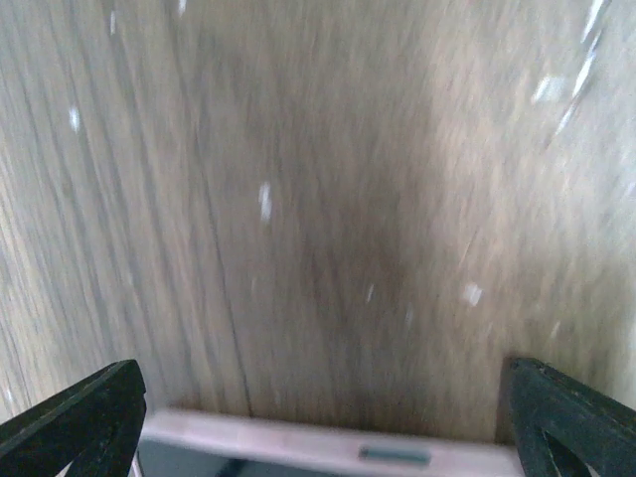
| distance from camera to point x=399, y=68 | 8.9 cm. |
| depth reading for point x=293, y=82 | 10.0 cm. |
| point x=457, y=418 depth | 10.3 cm. |
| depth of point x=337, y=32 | 9.3 cm. |
